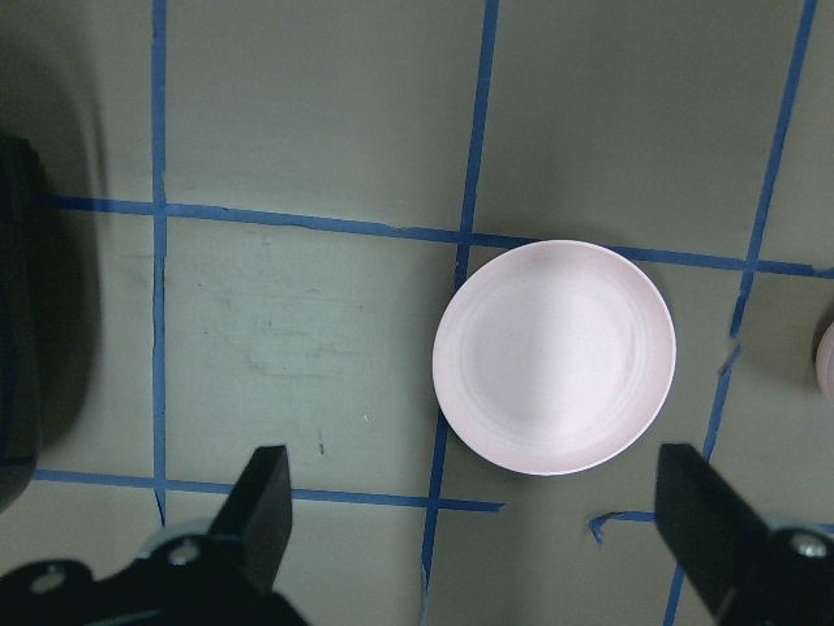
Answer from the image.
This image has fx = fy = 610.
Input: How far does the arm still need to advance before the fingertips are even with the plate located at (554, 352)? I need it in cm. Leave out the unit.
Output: 35.1
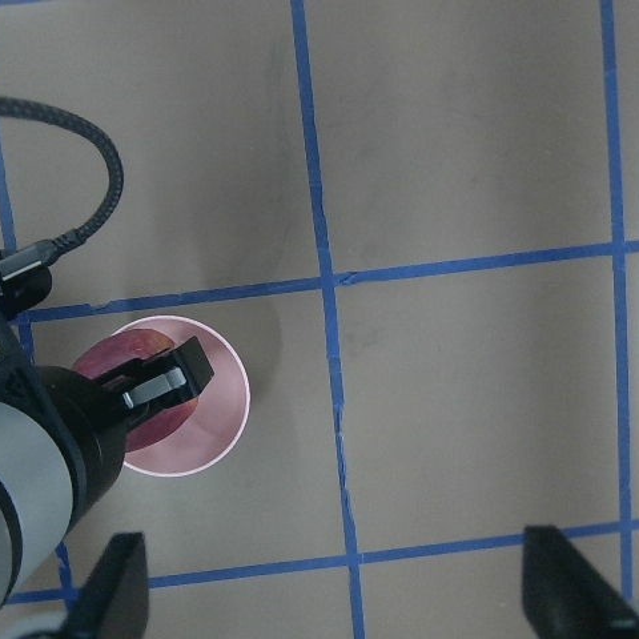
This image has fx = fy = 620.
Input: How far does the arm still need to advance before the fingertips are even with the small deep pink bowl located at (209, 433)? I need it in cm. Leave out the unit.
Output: 32.1
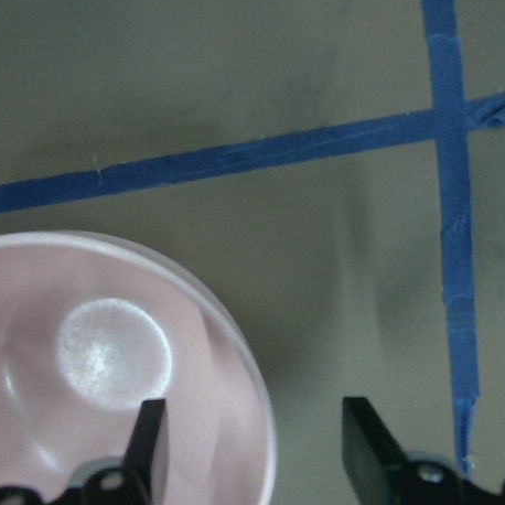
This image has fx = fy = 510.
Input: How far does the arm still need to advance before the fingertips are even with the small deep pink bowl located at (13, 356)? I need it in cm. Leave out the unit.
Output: 3.5
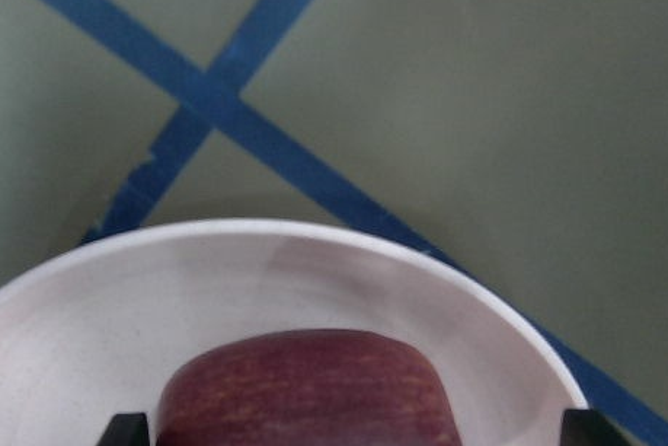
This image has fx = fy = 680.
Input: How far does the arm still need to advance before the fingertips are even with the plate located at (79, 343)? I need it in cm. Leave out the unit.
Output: 2.8
